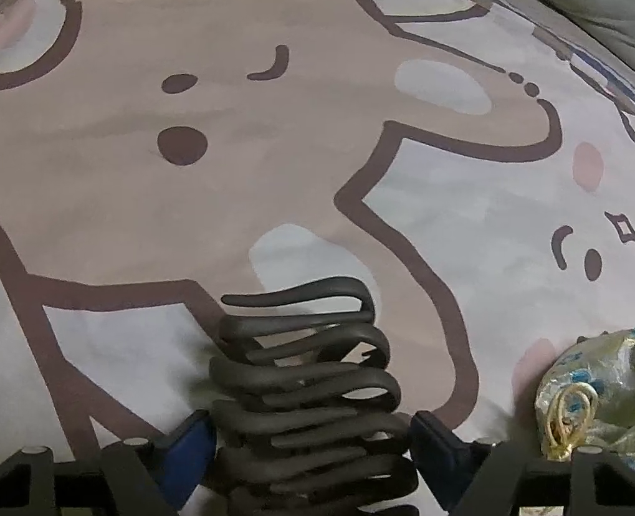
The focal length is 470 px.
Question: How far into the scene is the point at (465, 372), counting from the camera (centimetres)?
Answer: It's about 20.0 cm away.

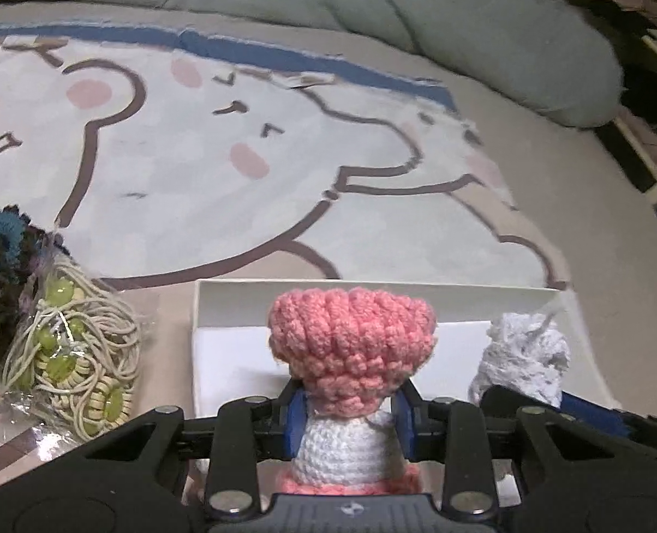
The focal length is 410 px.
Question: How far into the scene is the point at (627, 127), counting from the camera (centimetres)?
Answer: It's about 90.2 cm away.

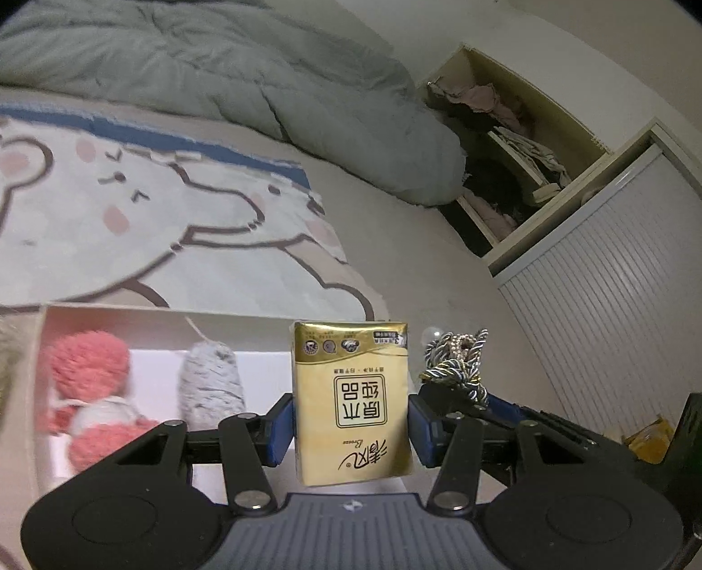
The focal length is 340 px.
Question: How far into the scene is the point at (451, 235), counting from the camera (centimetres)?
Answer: It's about 107.4 cm away.

